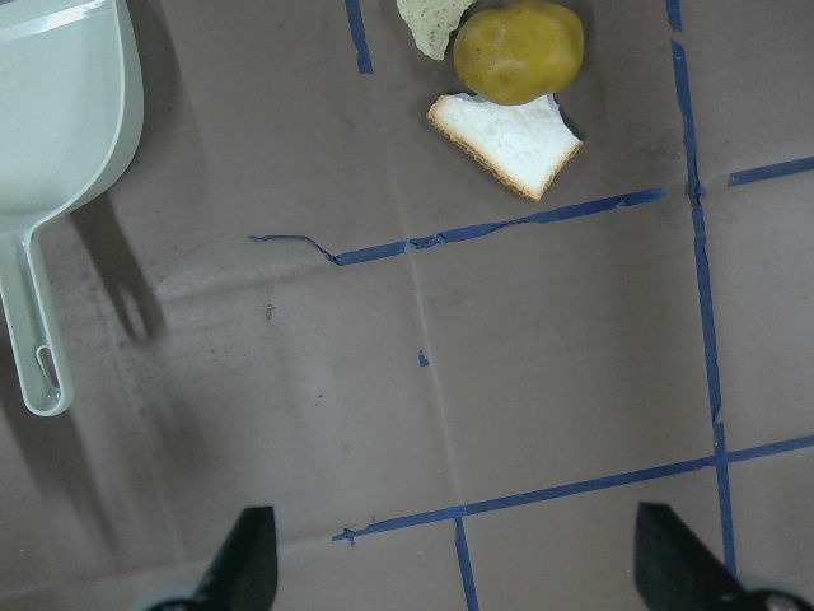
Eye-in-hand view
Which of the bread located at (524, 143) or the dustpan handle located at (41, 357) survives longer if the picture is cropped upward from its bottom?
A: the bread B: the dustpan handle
A

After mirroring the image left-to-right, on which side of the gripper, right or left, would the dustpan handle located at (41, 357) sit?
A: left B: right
B

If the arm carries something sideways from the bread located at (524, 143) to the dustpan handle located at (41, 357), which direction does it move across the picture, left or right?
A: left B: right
A

